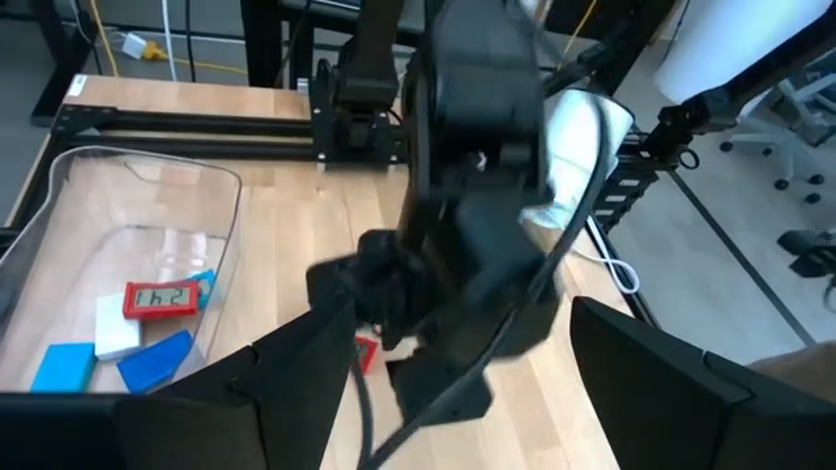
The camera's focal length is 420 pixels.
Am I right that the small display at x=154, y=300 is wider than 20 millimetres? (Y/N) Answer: Y.
